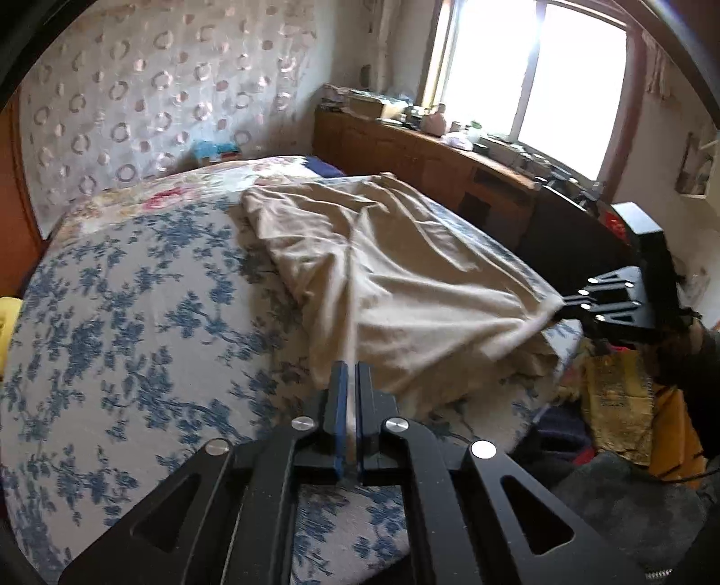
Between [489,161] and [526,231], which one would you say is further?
[489,161]

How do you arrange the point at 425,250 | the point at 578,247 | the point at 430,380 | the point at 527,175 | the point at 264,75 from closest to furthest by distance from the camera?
the point at 430,380, the point at 425,250, the point at 578,247, the point at 527,175, the point at 264,75

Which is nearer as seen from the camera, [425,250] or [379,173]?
[425,250]

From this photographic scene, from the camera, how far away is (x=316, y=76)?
1.682 meters

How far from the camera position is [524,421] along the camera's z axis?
176mm

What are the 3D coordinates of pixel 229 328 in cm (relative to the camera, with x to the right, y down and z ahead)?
(-9.6, 2.1, 20.2)

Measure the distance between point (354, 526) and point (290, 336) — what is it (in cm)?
14.3

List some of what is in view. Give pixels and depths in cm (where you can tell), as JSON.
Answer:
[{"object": "bright window", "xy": [540, 81]}, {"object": "wooden cabinet", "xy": [405, 149], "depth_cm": 146.8}, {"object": "beige garment", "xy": [405, 269]}]

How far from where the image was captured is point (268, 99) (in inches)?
63.32

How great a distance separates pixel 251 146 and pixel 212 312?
2.097 metres

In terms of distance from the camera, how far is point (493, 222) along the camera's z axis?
130.1 cm

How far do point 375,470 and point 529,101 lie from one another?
1.979 metres

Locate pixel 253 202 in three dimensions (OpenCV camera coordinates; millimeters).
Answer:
(-133, -133, 338)

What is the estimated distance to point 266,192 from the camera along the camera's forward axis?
1.202 ft

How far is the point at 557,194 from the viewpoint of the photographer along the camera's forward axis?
2.002ft

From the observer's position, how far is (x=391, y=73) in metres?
1.632

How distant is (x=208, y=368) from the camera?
17.3 centimetres

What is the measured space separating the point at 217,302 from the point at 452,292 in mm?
194
